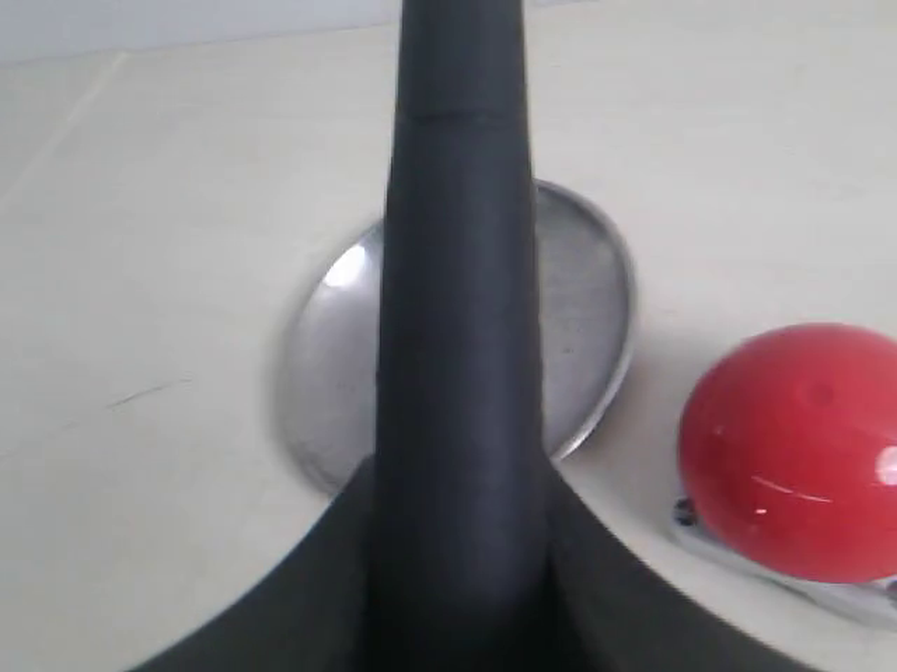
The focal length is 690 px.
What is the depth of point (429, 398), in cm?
8.0
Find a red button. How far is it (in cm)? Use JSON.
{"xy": [789, 426], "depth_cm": 22.5}
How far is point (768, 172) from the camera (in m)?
0.36
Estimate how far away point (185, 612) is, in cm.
35.4
